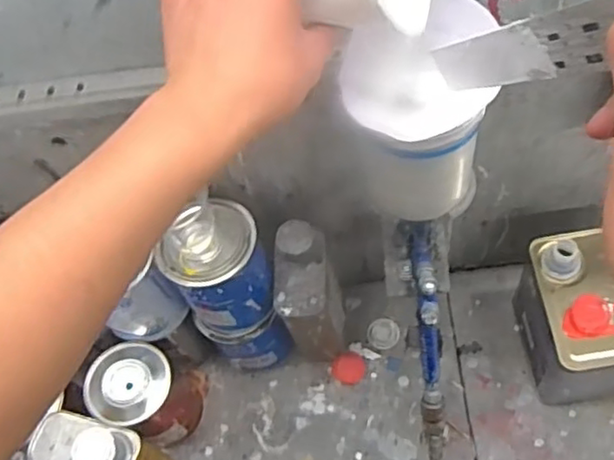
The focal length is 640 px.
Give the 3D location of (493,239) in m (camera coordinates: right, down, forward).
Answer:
(0.266, 0.013, 0.895)

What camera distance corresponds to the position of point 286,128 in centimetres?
69.2

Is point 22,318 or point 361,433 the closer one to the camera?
point 22,318

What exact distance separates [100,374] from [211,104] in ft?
1.812

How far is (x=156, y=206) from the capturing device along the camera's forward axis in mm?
330

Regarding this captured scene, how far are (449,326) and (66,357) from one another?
65.6cm

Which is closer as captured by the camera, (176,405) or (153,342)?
(153,342)

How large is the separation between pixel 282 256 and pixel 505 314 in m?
0.346

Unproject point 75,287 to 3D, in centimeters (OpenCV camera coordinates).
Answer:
(-10.5, 2.7, 31.0)

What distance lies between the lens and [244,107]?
13.63 inches

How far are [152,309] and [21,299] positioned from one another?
0.472 m

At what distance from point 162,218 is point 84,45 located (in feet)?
0.936

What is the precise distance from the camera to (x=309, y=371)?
89.8cm

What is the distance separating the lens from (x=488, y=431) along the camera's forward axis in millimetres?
818

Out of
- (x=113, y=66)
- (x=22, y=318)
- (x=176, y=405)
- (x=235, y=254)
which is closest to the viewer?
(x=22, y=318)

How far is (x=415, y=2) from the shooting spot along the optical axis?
428 millimetres

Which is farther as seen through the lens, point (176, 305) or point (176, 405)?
point (176, 405)

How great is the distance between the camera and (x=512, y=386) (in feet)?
2.771

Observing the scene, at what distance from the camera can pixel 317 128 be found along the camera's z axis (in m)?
0.698

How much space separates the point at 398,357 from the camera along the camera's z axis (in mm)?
889

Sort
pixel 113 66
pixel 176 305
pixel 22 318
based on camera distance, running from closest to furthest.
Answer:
pixel 22 318, pixel 113 66, pixel 176 305

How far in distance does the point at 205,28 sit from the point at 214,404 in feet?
2.139

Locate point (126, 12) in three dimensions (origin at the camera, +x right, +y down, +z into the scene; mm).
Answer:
(-137, -167, 529)
